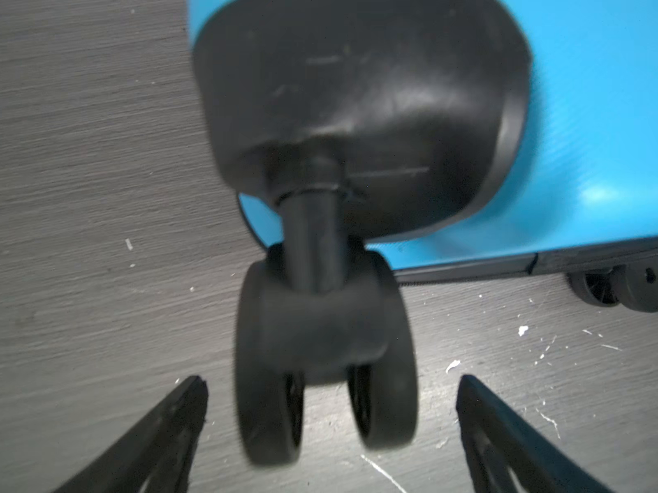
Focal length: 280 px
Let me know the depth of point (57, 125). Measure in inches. It's roughly 9.9 in from the lens.
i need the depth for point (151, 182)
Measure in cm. Estimated at 25.3 cm.
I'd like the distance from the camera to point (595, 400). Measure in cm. Roughly 26.4 cm from the viewpoint.
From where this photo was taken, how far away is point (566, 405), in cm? The camera is 26.2 cm from point (566, 405).
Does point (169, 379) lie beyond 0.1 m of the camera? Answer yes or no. Yes.
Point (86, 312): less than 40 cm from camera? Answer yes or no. Yes.
